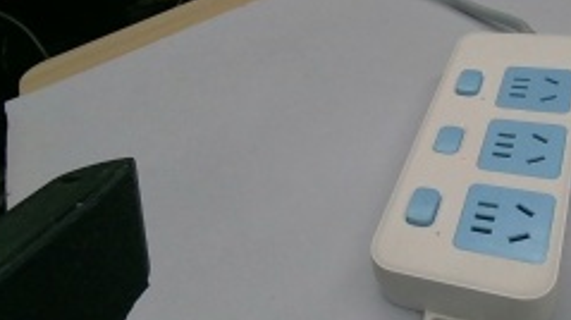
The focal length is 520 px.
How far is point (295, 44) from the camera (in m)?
0.382
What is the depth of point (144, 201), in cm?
29.3
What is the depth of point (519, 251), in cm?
19.1
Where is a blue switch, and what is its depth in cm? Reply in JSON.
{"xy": [421, 211], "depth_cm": 21.1}
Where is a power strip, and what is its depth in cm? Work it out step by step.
Location: (471, 225)
Opposite edges: (402, 173), (567, 197)
Apparent span = √((567 − 402)² + (197 − 173)²) = 167 px
True span ≈ 6.9 cm
Depth = focal length × true span ÷ apparent span = 520 × 6.9 ÷ 167 = 21.5 cm
